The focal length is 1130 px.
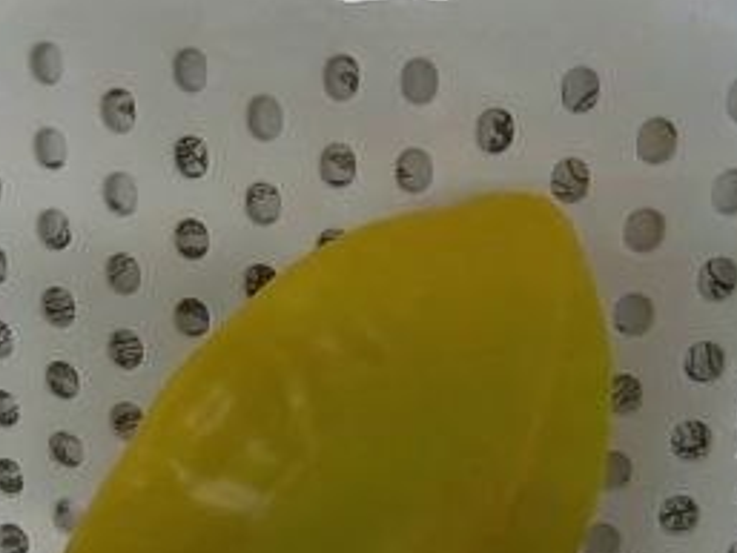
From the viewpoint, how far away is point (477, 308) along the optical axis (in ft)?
0.430

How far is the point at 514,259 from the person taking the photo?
0.444 feet

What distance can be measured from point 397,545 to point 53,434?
0.075m

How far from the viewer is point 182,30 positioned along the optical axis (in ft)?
0.524

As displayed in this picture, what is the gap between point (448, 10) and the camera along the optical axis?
154 millimetres

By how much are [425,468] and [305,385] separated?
0.65 inches

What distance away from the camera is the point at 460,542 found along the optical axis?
129 mm

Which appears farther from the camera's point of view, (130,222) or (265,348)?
(130,222)

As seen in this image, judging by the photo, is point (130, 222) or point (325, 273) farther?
point (130, 222)

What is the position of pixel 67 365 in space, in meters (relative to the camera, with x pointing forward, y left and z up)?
(0.174, 0.047, -0.014)

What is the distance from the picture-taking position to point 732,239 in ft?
0.510

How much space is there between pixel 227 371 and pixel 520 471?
0.122ft

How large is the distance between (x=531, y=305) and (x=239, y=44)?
2.22 inches

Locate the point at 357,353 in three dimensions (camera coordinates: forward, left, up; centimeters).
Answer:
(12.7, 0.1, -0.9)

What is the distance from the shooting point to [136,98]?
163 millimetres

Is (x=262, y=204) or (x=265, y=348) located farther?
(x=262, y=204)

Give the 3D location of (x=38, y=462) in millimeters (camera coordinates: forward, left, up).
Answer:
(179, 54, -30)

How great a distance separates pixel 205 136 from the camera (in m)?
0.162

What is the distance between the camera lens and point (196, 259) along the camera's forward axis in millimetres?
167

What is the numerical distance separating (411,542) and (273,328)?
0.096ft
